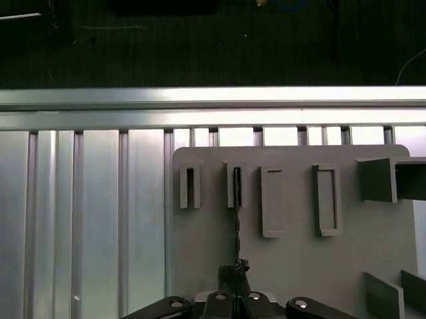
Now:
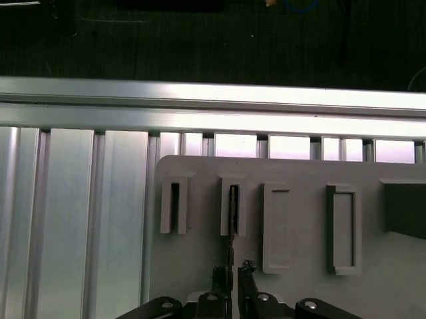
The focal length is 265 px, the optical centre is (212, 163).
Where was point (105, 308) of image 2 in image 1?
[136, 275]
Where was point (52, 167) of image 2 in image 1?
[86, 162]
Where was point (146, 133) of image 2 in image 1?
[161, 130]
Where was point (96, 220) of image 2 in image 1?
[125, 203]
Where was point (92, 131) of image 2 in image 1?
[117, 130]
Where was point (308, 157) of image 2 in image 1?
[296, 143]
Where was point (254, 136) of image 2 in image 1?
[251, 128]
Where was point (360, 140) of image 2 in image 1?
[338, 127]
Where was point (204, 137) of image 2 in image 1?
[210, 132]
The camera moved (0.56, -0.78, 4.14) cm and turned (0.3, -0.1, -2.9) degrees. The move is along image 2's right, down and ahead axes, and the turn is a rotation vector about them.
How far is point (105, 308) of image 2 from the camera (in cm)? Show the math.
Same point in image 1: (136, 275)
Lens distortion: small
Corrected for the turn = (136, 275) rotated by (-0.3, 0.1, 2.9) degrees = (131, 273)
Disparity in y = 273 - 308 = -35 px
Pixels from centre = 273 - 163 = 110 px
Depth = (focal length * move down - pixels from centre * move ahead) / disparity = (265 * (-0.78) - 110 * 4.14) / (-35) = (-206.7 - 455.4) / (-35) = -662.1 / (-35) = 18.9 cm
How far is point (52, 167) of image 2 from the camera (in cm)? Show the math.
Same point in image 1: (86, 162)
Lens distortion: small
Corrected for the turn = (86, 162) rotated by (-0.3, 0.1, 2.9) degrees = (87, 157)
Disparity in x = 87 - 52 = 35 px
Pixels from centre = 87 - 212 = -125 px
Depth = (focal length * move right - pixels from centre * move ahead) / disparity = (265 * 0.56 - (-125) * 4.14) / 35 = (148.4 - (-517.5)) / 35 = 665.9 / 35 = 19.0 cm
